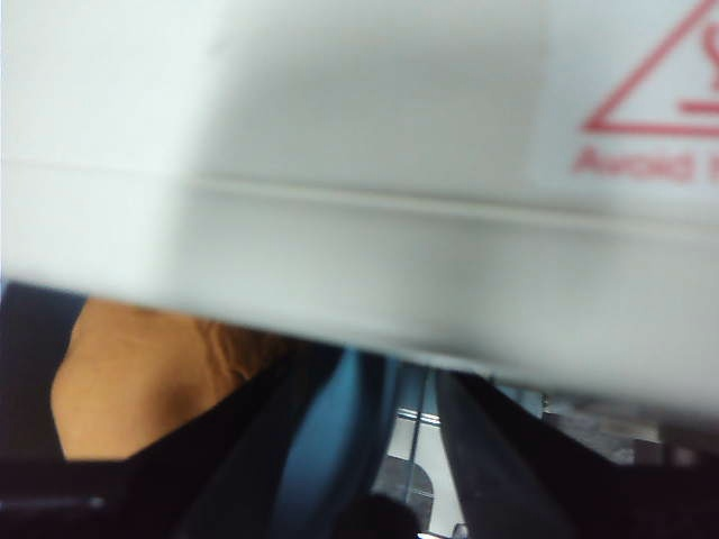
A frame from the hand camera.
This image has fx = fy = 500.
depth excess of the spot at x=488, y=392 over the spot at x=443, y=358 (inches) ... 2.0
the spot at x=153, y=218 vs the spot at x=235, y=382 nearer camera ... spot at x=153, y=218
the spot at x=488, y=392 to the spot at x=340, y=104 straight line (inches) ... 2.9
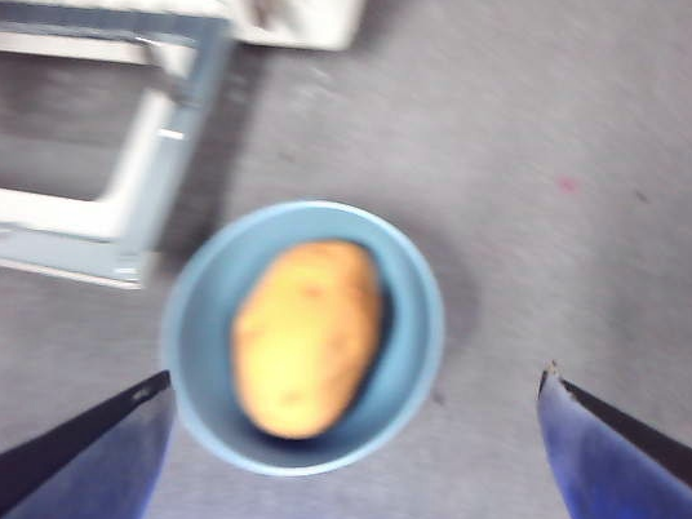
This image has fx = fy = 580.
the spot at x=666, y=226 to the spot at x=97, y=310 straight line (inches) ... 12.3
